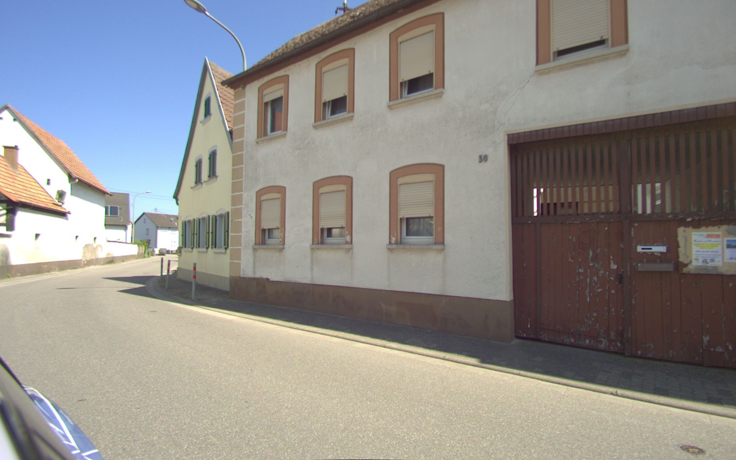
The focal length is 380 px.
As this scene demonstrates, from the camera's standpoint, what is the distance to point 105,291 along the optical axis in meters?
12.7

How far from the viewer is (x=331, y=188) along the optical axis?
849 cm

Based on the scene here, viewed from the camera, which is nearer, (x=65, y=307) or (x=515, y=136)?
(x=515, y=136)

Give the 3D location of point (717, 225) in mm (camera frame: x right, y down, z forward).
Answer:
(4519, -44, 4870)

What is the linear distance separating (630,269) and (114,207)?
63.7 m

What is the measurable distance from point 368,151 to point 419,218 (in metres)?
1.71

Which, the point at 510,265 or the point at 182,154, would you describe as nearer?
the point at 510,265

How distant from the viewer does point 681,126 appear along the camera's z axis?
5155 mm

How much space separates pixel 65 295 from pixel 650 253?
14554 mm

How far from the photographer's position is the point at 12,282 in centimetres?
1595

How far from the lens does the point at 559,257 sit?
593cm

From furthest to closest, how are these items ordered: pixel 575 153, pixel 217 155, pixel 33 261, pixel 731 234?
pixel 33 261 > pixel 217 155 > pixel 575 153 > pixel 731 234

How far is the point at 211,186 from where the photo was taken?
47.2 feet

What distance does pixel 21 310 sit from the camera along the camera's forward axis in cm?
848

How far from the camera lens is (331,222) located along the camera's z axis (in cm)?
846

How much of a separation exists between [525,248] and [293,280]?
5.20 metres

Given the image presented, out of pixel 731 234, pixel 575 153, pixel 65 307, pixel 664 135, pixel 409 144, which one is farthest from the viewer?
pixel 65 307

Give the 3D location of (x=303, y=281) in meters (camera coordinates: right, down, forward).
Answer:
(-1.37, 1.18, 8.84)

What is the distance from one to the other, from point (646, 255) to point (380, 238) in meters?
4.26

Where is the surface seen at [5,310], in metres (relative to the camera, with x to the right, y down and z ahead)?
(-7.98, 1.78, 8.56)

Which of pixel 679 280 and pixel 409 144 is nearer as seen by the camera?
pixel 679 280

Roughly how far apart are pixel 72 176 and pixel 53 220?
3089 mm

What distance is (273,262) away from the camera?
31.2ft
